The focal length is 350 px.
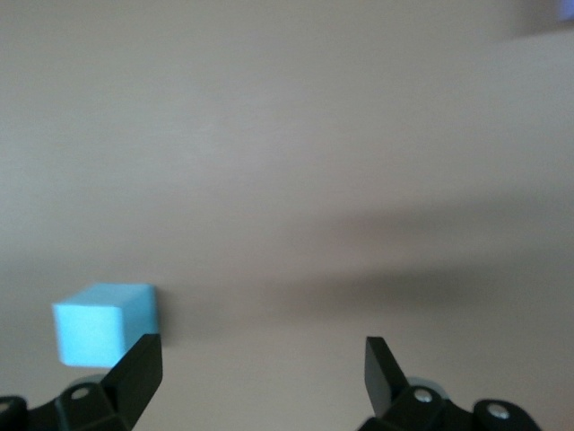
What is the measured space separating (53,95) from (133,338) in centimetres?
25.1

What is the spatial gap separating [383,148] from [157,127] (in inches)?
8.50

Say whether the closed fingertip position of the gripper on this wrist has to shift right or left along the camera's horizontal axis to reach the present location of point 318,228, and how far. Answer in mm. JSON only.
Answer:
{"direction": "right", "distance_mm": 39}

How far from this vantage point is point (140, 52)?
12.83 inches

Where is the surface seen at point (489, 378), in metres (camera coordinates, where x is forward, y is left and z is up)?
(0.337, -0.196, -0.158)

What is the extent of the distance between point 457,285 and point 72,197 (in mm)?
395

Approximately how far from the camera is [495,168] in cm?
30.7

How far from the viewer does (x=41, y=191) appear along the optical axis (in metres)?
0.36

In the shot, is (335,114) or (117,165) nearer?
(335,114)

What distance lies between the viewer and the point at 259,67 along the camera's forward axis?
0.32m

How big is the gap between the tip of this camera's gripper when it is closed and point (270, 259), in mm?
181

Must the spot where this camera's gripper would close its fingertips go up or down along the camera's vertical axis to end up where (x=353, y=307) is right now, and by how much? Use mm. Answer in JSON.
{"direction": "down", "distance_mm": 29}

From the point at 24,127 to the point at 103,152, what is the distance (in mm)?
88

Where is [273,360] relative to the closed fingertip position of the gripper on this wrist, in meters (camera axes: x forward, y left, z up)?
(0.196, 0.005, -0.089)

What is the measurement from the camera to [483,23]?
0.952 feet

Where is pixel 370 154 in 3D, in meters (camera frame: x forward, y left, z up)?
(0.317, -0.075, 0.057)

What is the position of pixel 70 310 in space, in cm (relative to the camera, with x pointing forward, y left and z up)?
(30.9, 19.7, -8.4)

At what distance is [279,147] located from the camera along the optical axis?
325 mm

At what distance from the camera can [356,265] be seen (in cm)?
33.4

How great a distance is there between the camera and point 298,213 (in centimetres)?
33.3

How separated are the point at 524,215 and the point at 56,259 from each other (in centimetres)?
46.9

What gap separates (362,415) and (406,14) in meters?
0.39

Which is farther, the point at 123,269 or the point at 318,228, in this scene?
the point at 123,269

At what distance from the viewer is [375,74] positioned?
0.31m
